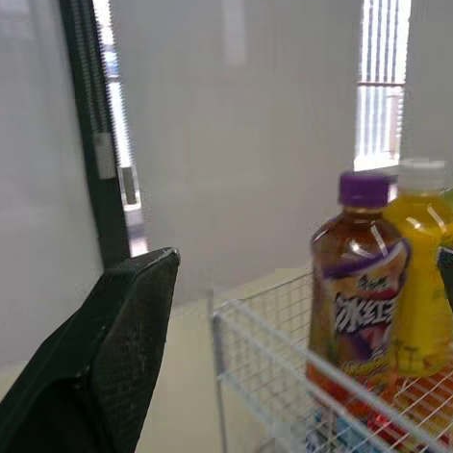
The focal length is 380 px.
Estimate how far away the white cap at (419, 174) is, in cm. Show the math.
True size ≈ 2.9 cm
Endpoints: (398, 174), (444, 174)
Apparent size = 444 - 398 = 46 px
Depth = focal length · true size / apparent size = 380 · 2.9 / 46 = 24.0 cm
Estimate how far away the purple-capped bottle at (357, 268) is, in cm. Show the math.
True size ≈ 11.8 cm
Endpoints: (346, 372), (369, 171)
Apparent size = √((369 - 346)² + (372 - 171)²) = 202 px
Depth = focal length · true size / apparent size = 380 · 11.8 / 202 = 22.2 cm
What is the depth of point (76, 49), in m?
0.585
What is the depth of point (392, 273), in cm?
20.6
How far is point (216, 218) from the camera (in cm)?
84.6
